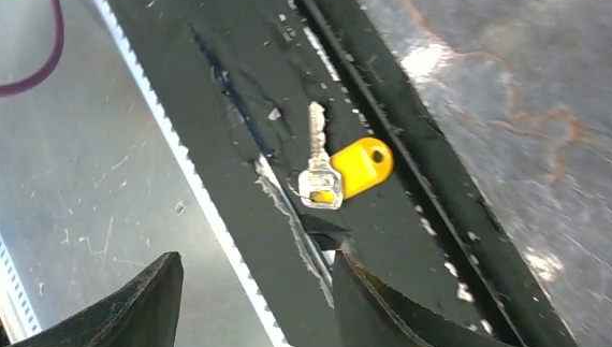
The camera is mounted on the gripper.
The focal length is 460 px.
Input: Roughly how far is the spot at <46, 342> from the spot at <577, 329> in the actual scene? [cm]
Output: 18.9
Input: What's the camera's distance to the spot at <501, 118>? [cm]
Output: 19.1
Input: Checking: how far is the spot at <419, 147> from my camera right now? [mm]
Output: 220
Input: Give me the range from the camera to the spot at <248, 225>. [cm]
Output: 27.1
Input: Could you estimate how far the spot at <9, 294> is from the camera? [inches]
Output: 20.7
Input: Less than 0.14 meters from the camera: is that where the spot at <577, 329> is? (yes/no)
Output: no
